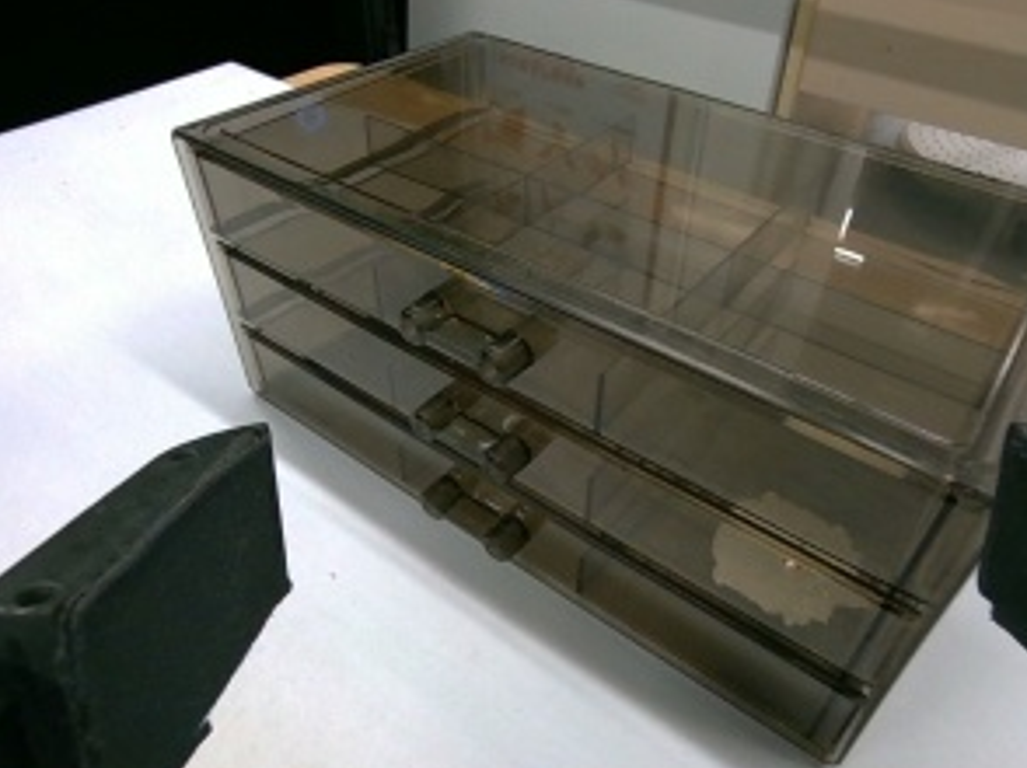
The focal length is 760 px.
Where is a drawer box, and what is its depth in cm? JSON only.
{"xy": [613, 350], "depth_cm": 16.1}
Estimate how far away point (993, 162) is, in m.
1.60
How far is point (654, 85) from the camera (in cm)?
26.1
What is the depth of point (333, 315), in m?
0.23
